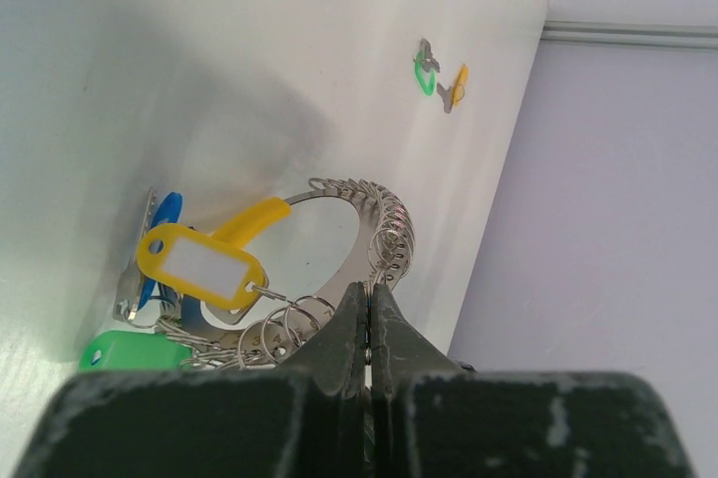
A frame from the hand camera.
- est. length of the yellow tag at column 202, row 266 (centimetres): 4
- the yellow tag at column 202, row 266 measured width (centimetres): 2
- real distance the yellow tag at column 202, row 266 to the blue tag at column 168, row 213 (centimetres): 3
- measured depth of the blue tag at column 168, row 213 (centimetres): 18
